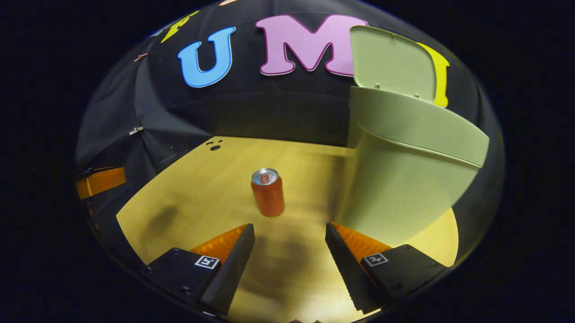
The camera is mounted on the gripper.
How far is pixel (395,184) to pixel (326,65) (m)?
0.400 meters.

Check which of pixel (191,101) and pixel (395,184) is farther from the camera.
Pixel (191,101).

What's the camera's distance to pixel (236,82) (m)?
0.420 meters.

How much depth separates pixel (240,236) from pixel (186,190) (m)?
0.282 meters.

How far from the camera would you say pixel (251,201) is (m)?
0.361 meters.

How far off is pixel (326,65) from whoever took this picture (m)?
0.309 meters.

